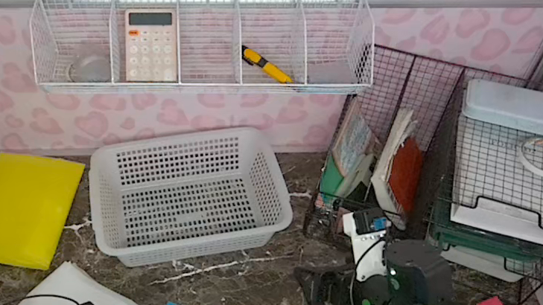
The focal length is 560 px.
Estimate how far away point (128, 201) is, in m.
1.146
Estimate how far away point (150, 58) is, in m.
0.961
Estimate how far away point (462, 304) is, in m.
0.992
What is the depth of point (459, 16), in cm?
103.0
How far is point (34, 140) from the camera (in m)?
1.254
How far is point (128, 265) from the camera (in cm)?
103.4
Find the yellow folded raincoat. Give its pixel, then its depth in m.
(20, 217), 1.118 m
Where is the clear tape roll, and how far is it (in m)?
(87, 68), 0.940 m
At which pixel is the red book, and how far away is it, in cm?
(397, 179), 108.2 cm
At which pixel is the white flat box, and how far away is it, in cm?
(515, 188), 89.0 cm
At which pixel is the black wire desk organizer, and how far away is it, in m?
(492, 181), 0.898 m
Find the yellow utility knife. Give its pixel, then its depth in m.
(250, 56), 0.997 m
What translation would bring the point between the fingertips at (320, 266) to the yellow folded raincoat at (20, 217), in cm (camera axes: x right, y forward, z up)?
-54.3, 28.2, 6.3
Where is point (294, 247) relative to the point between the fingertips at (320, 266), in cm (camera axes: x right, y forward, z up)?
-0.1, 23.2, 0.8
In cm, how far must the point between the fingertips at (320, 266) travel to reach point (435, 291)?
23.2
